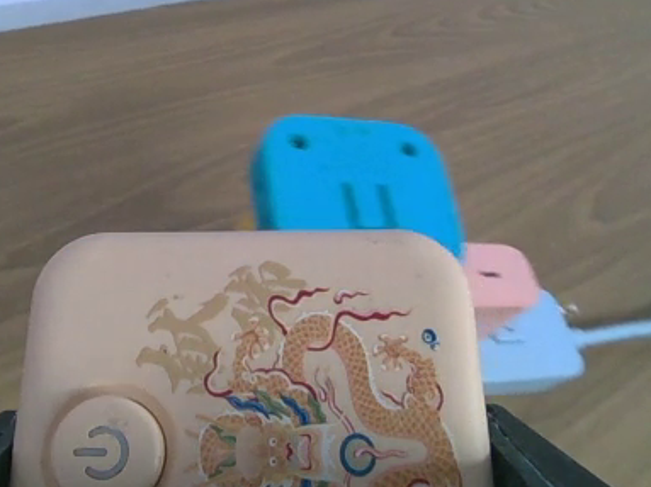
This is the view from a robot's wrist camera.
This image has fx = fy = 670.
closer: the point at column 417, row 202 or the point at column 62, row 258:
the point at column 62, row 258
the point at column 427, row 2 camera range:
48 cm
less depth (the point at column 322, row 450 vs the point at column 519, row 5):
the point at column 322, row 450
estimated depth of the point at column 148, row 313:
8 cm
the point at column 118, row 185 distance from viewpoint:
30 cm
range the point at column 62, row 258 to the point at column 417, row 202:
15 cm
